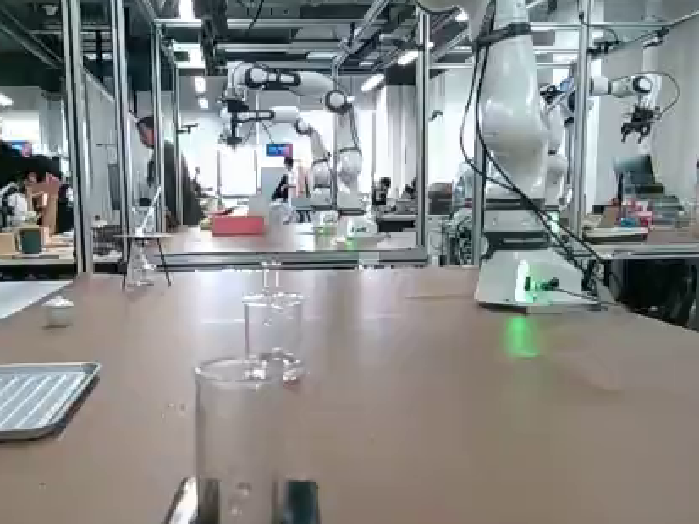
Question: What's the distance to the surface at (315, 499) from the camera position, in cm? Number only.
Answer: 13.5

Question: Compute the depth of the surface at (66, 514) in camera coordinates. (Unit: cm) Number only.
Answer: 44.0

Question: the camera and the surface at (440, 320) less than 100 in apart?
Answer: yes

